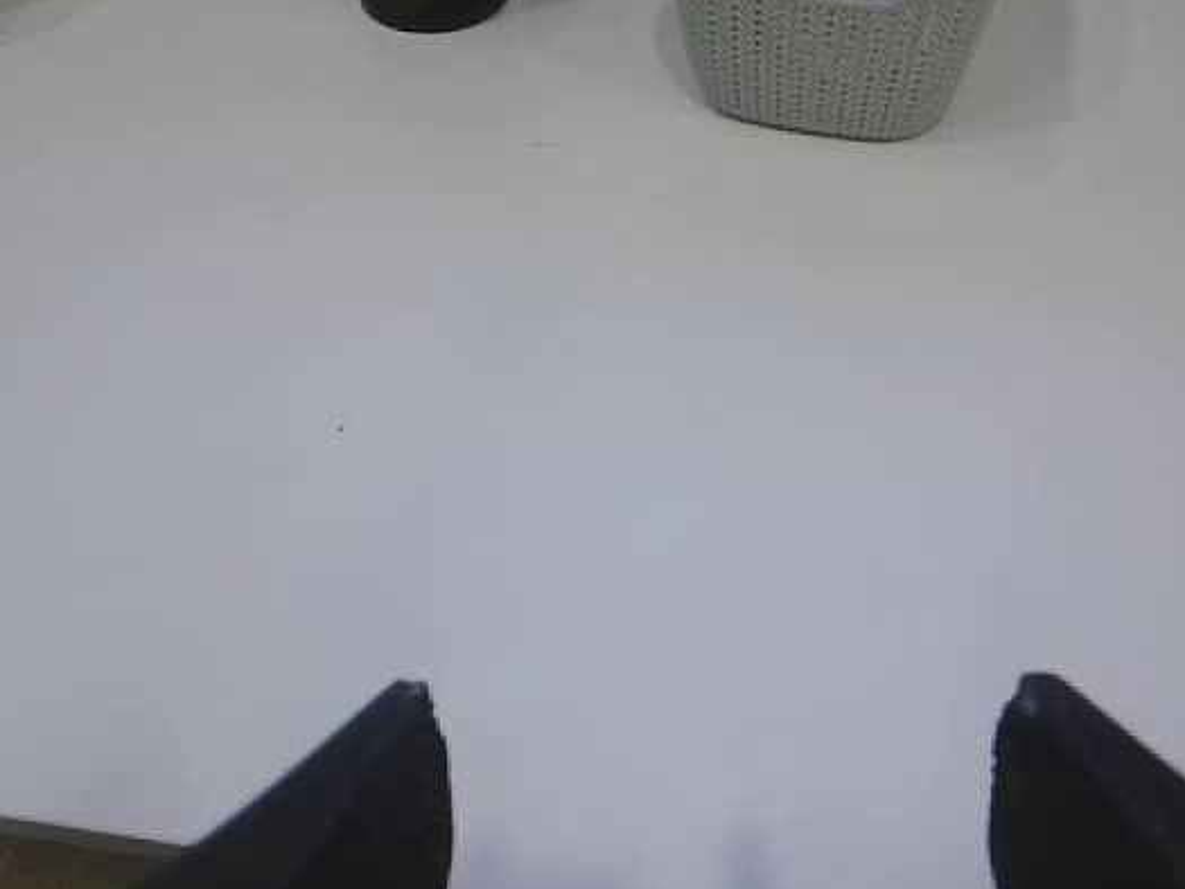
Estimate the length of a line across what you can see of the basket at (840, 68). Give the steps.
True size: about 13.1 cm
Edges: (689, 59), (971, 59)
Size in the image = 971 - 689 = 282 px
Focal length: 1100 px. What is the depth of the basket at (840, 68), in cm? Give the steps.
Depth = focal length * true size / size in the image = 1100 * 13.1 / 282 = 51.1 cm
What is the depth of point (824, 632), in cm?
36.7
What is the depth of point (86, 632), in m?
0.358
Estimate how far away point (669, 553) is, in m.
0.385
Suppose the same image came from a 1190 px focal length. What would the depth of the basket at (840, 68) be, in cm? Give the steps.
Depth = focal length * true size / size in the image = 1190 * 13.1 / 282 = 55.3 cm
